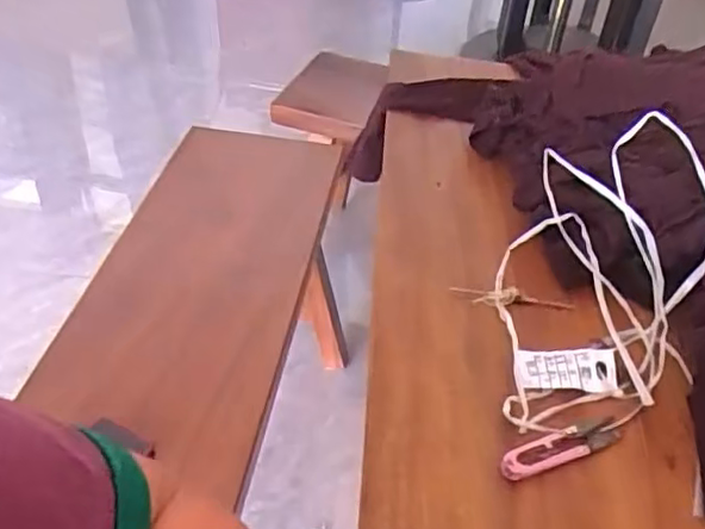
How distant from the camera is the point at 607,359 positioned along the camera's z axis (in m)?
0.521

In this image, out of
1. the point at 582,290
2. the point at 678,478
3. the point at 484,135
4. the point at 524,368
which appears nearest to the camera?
the point at 678,478

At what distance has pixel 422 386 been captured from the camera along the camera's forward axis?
0.513m

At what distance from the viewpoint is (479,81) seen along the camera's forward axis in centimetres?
84.6

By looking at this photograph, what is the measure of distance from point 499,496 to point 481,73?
22.91 inches

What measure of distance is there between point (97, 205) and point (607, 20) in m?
1.841

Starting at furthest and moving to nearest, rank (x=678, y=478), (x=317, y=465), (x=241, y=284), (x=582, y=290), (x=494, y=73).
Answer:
(x=317, y=465) → (x=241, y=284) → (x=494, y=73) → (x=582, y=290) → (x=678, y=478)

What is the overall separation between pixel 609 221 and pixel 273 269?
543 millimetres

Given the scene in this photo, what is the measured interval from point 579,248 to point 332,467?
2.673 ft

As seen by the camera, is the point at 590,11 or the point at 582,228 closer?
the point at 582,228

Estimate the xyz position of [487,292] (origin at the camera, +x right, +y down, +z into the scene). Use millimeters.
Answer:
(112, 23, 578)

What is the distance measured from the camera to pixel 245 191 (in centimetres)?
98.2

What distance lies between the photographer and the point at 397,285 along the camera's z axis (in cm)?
60.8

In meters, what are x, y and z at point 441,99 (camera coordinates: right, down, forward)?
(0.103, -0.192, 0.812)

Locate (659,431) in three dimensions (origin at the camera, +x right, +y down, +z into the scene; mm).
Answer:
(213, 116, 475)

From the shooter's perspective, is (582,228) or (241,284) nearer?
(582,228)

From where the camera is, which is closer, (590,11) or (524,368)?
(524,368)

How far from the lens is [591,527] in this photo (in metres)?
0.434

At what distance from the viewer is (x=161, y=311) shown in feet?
3.549

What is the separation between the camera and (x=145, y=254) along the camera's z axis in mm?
1063

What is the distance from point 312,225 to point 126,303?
0.326 meters

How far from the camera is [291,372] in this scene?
4.939 feet

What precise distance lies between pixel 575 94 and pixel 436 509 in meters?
0.419
